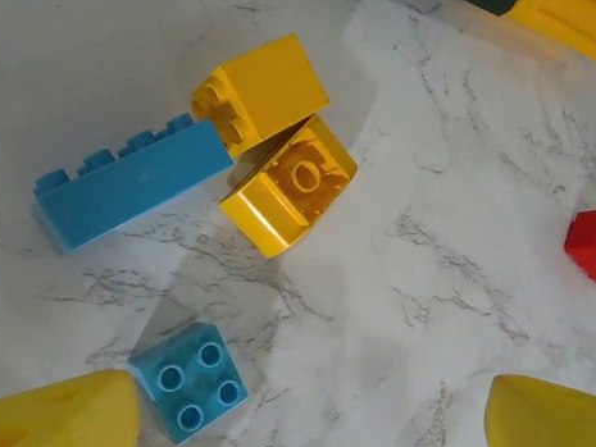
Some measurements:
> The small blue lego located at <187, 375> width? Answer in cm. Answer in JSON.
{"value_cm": 3.1}
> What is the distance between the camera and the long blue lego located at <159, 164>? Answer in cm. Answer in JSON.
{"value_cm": 16.8}
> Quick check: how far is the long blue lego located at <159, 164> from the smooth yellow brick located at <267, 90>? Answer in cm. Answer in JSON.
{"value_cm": 5.3}
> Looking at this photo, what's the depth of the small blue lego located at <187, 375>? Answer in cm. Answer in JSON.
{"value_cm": 18.0}
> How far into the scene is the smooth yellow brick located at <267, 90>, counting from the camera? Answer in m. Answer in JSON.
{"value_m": 0.192}
